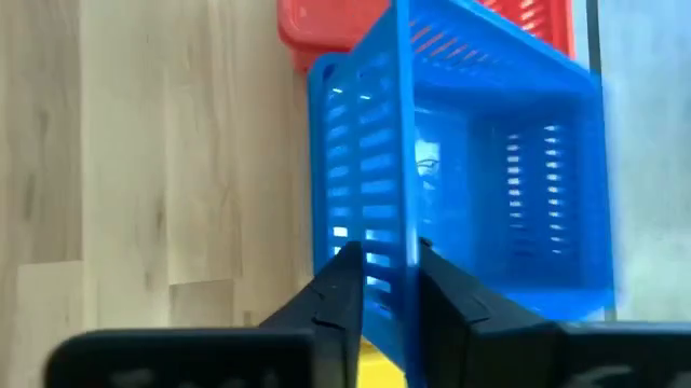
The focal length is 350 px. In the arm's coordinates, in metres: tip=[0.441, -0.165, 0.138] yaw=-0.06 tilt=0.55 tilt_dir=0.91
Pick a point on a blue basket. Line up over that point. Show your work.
Blue basket: pixel (459, 161)
Going straight down, the gripper lands at: (299, 238)
Error right in the image ≈ 0.094 m
Error up in the image ≈ 0.052 m
Image right, in the arm's axes = (cos(yaw), sin(yaw)) = (cos(-0.06), sin(-0.06)) = (0.998, -0.060)
Image up, in the arm's axes = (-sin(yaw), cos(yaw)) = (0.060, 0.998)
Move = error right × image right + error up × image up = 0.094 × (0.998, -0.060) + 0.052 × (0.060, 0.998) = (0.097, 0.046) m
Target = tip + move = (0.441, -0.165) + (0.097, 0.046) = (0.538, -0.119) m
Length of the move = √(0.097² + 0.046²) = 0.107 m
Lined up before moving (within 0.02 m)? 0.107 ≥ 0.02, so no
